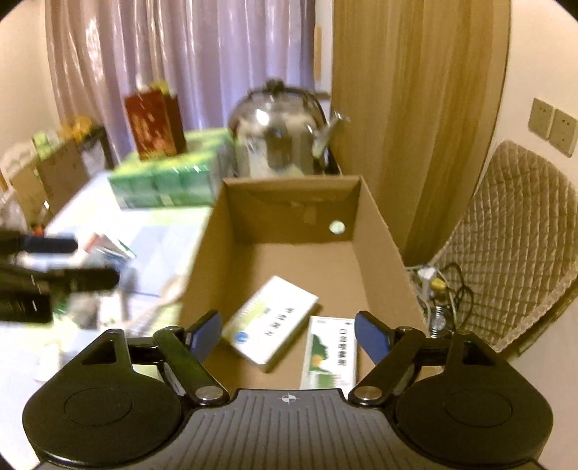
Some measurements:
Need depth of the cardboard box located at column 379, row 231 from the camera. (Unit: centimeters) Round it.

32 cm

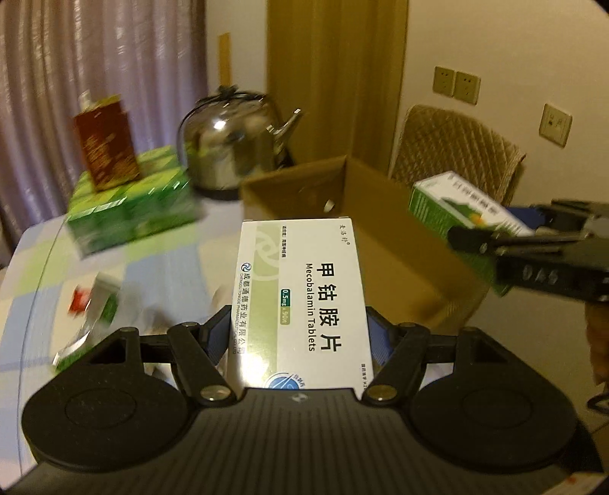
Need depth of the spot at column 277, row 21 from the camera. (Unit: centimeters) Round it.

56 cm

